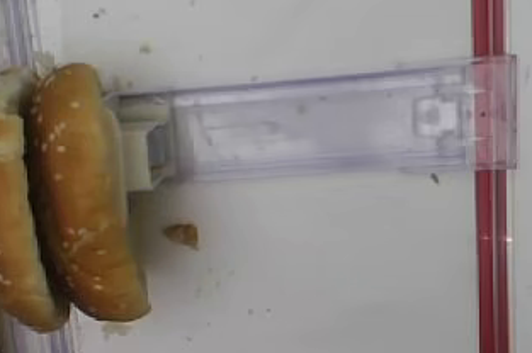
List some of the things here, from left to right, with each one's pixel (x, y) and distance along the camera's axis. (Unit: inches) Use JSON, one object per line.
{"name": "round bread bun", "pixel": [73, 155], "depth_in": 9.1}
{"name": "bread crumb", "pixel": [109, 330], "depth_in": 12.9}
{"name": "white plastic block", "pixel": [147, 141], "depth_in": 10.4}
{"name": "bread crumb", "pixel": [179, 233], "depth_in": 12.3}

